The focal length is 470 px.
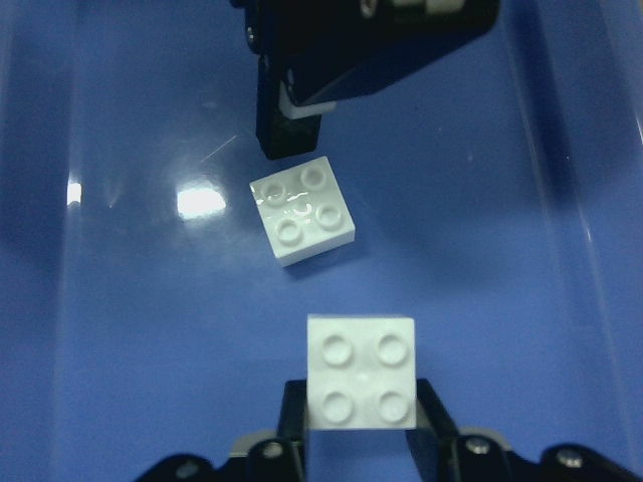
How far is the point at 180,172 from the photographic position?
7.90 inches

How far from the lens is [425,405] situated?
0.13 meters

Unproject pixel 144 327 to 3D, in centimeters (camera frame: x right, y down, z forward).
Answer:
(-7.2, 3.5, 18.7)

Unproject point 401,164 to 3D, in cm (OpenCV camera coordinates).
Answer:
(3.3, -3.3, 19.8)

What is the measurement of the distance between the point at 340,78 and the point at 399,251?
0.310ft

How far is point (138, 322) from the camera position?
0.19 m

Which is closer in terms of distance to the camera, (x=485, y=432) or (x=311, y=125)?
(x=485, y=432)

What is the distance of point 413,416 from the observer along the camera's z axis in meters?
0.13

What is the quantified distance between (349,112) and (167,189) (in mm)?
85

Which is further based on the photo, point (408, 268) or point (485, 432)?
point (408, 268)

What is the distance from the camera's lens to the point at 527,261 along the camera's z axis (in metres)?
0.19

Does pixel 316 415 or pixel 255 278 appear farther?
pixel 255 278

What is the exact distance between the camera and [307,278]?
0.19 m

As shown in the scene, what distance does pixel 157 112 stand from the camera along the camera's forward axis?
207 millimetres

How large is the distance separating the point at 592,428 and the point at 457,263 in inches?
3.06

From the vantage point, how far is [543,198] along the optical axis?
193 millimetres

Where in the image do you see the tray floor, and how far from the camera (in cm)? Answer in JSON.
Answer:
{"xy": [302, 208], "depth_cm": 17.5}

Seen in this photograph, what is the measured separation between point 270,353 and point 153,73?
0.444 ft
